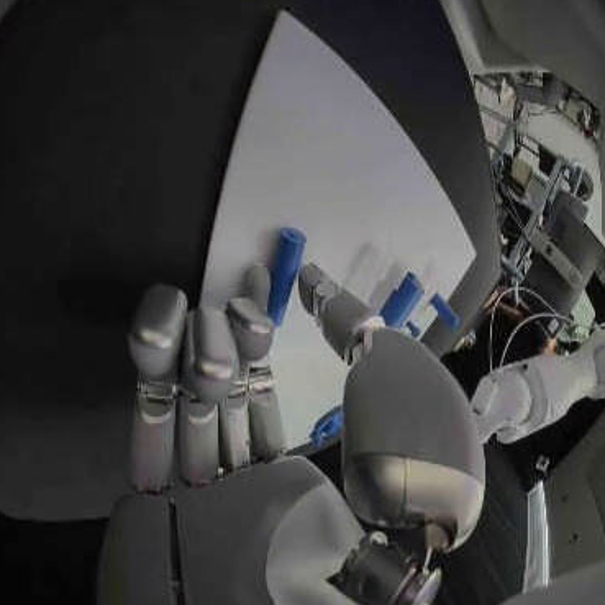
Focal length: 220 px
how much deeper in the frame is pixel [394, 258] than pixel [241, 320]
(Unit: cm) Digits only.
10.6
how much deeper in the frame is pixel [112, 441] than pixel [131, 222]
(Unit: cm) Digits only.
5.8
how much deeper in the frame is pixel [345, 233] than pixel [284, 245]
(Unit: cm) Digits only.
2.9
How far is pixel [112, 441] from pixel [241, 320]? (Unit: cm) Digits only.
18.9
